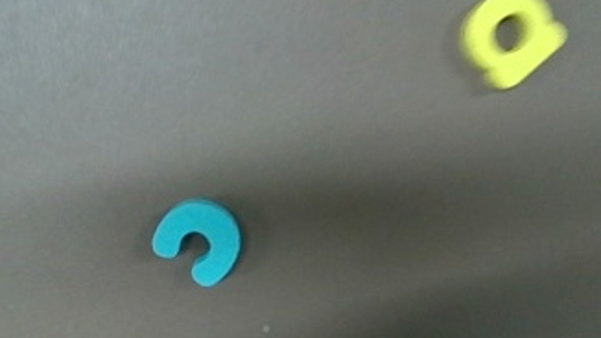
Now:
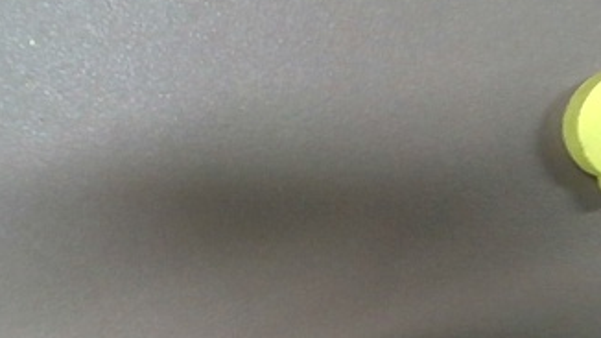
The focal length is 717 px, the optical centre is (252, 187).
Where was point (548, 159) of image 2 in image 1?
[451, 56]
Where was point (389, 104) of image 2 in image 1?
[339, 10]
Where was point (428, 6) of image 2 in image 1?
out of view
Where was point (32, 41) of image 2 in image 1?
out of view
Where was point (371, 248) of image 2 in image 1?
[322, 113]
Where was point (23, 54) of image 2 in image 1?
out of view
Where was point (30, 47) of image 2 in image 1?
out of view
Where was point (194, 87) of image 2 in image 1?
out of view
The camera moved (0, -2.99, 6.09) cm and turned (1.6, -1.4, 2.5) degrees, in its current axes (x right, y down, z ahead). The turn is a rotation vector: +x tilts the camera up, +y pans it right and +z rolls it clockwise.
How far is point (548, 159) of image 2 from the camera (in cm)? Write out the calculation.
In image 1: (451, 56)
Lens distortion: small
With the camera's turn undone = (451, 56) rotated by (-1.6, 1.4, -2.5) degrees = (463, 67)
Shift in y = 67 − 159 = -92 px
Pixels from centre = 67 − 187 = -120 px
Depth = (focal length × move down − pixels from centre × move ahead) / shift = (717 × (-2.99) − (-120) × 6.09) / (-92) = (-2143.83 − (-730.8)) / (-92) = -1413.03 / (-92) = 15.4 cm
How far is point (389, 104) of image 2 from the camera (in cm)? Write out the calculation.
In image 1: (339, 10)
Lens distortion: small
With the camera's turn undone = (339, 10) rotated by (-1.6, 1.4, -2.5) degrees = (349, 27)
Shift in y = 27 − 104 = -77 px
Pixels from centre = 27 − 187 = -160 px
Depth = (focal length × move down − pixels from centre × move ahead) / shift = (717 × (-2.99) − (-160) × 6.09) / (-77) = (-2143.83 − (-974.4)) / (-77) = -1169.43 / (-77) = 15.2 cm
